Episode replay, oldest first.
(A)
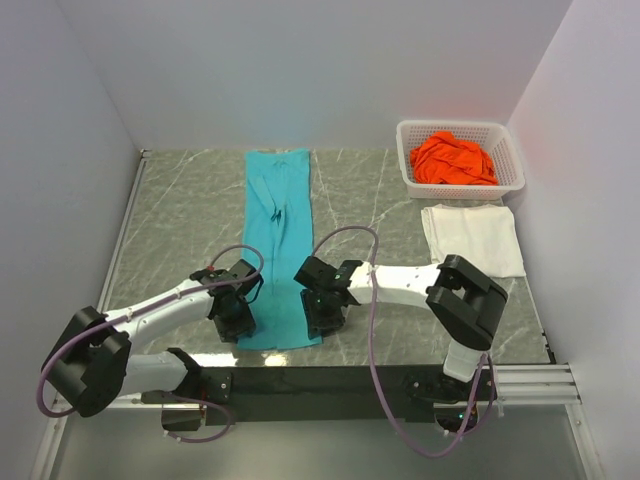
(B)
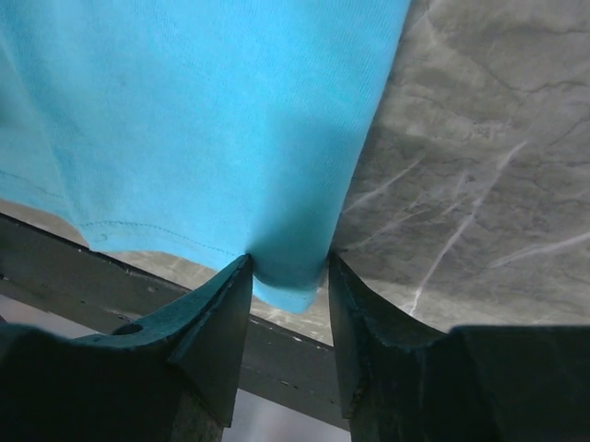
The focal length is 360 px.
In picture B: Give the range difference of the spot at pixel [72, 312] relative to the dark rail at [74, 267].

The spot at pixel [72, 312] is farther by 5.4 cm.

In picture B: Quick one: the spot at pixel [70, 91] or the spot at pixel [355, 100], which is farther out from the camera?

It's the spot at pixel [70, 91].

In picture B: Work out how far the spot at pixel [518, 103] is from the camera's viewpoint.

Its depth is about 8.6 cm.

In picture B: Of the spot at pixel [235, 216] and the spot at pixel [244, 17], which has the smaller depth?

The closer one is the spot at pixel [244, 17].

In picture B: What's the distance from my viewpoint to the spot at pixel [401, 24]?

About 7.9 cm.

